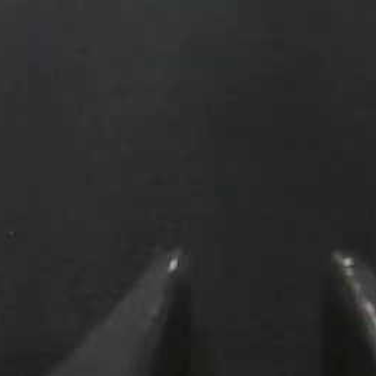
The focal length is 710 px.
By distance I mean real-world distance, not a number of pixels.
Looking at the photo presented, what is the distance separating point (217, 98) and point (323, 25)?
8.4cm

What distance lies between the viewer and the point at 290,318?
308 millimetres

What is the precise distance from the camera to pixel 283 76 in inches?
15.41

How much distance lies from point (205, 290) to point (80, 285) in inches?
2.18

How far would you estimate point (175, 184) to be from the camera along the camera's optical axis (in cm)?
35.4

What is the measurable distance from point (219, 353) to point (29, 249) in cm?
10.1

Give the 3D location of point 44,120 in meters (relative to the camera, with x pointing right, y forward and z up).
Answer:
(-0.076, 0.386, 0.036)

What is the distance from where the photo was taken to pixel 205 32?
0.417 metres

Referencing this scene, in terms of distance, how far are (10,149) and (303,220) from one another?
0.506 ft

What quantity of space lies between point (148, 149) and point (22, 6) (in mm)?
145

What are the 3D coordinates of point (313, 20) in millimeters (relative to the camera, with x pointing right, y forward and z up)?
(75, 416, 99)

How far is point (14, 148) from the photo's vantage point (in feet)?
1.233

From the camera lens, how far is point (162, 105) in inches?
15.17

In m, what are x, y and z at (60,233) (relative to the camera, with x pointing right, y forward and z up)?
(-0.059, 0.343, -0.021)

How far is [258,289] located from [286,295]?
0.040 ft

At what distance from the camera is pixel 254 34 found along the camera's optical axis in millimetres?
413

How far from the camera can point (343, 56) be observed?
1.302ft

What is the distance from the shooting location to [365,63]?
1.288 feet
